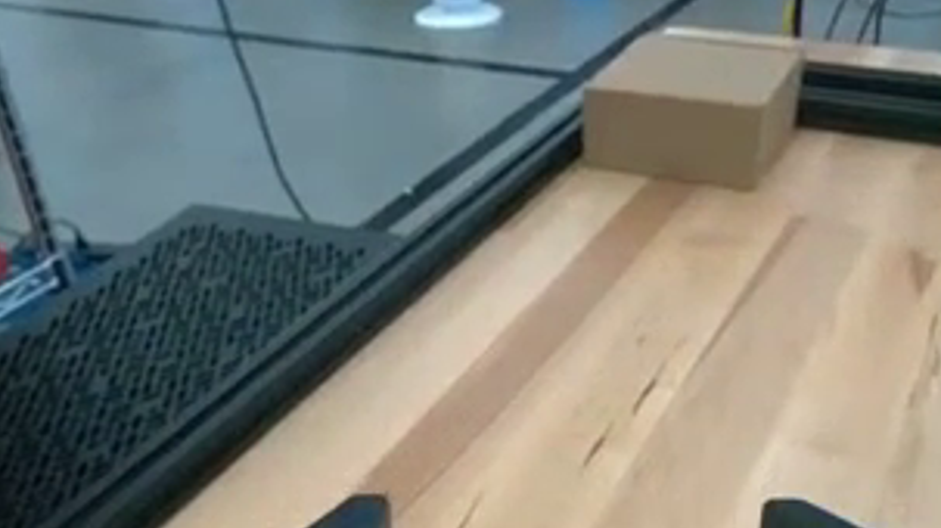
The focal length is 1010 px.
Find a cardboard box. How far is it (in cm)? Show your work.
Pixel: (687, 107)
Opposite edges: (585, 96), (792, 121)
Span in pixels = √((792 - 585)² + (121 - 96)²) = 209 px
Real span ≈ 12.3 cm
Distance from the camera = focal length · real span / span in pixels = 1010 · 12.3 / 209 = 59.4 cm
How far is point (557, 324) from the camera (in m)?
0.470
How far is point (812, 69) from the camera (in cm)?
68.8
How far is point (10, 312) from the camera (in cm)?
124.5
